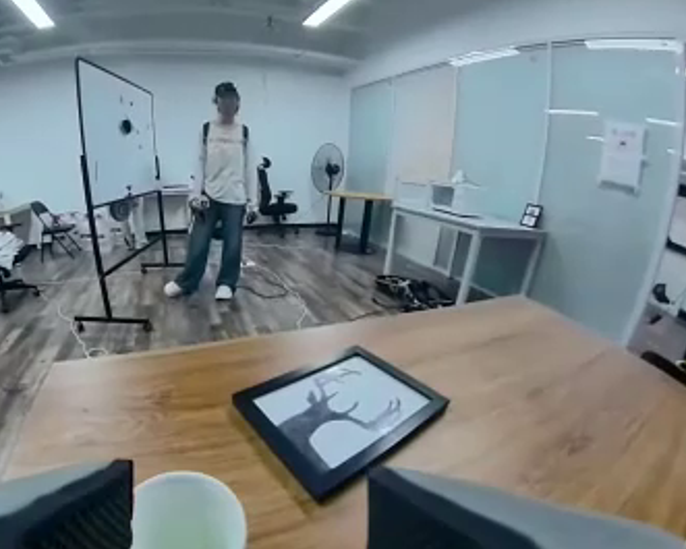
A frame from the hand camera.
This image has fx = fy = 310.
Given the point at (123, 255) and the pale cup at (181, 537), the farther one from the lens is the point at (123, 255).
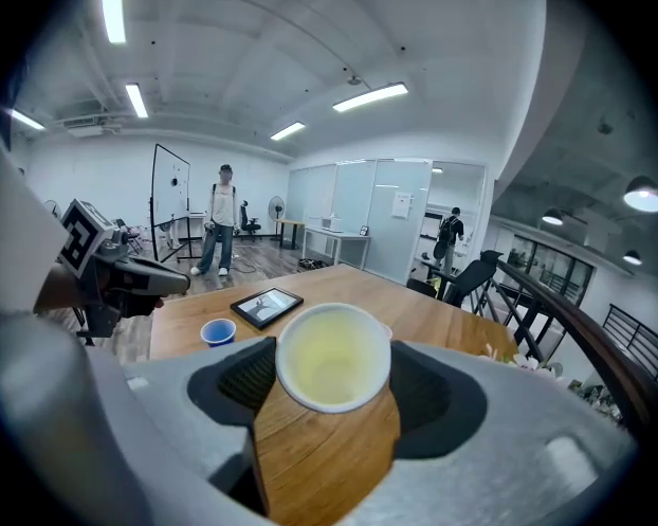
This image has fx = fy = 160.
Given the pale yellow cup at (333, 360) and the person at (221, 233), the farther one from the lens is the person.
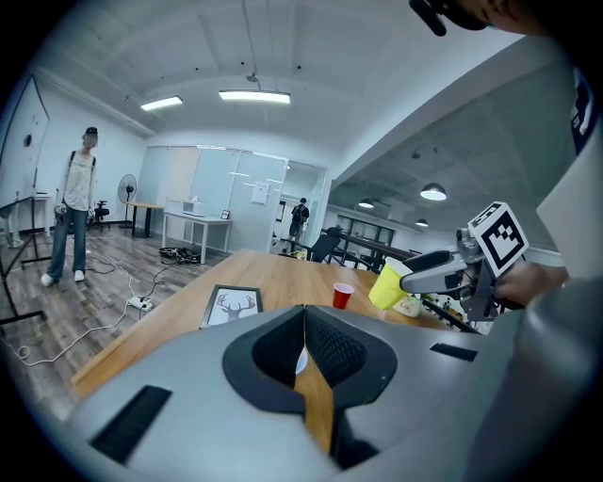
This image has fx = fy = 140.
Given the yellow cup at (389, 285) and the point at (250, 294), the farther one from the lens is the point at (250, 294).
